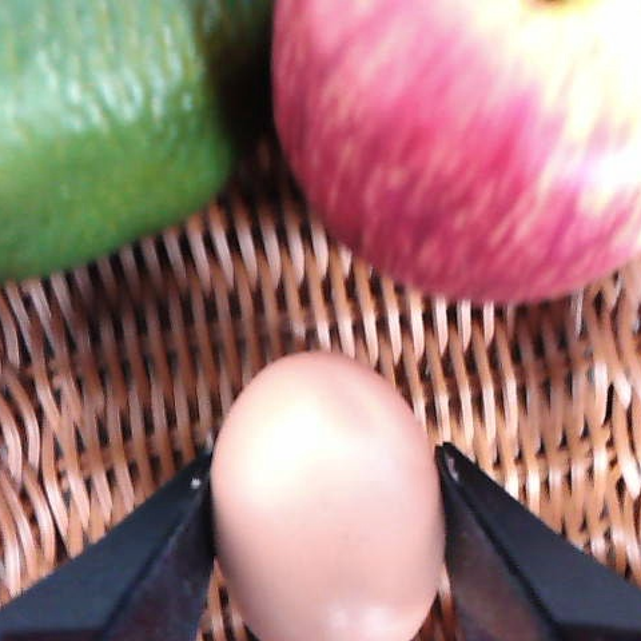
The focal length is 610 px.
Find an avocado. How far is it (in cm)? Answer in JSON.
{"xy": [66, 127], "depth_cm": 8.8}
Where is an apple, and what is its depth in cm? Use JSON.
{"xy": [496, 147], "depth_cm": 6.6}
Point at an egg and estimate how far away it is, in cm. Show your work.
Position in the image: (330, 514)
Opposite edges: (212, 496), (440, 496)
Size in the image = 440 − 212 = 228 px
Real size ≈ 4.0 cm
Depth = focal length × real size / size in the image = 610 × 4.0 / 228 = 10.7 cm
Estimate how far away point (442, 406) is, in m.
0.138
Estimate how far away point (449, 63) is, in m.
0.064
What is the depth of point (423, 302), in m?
0.137
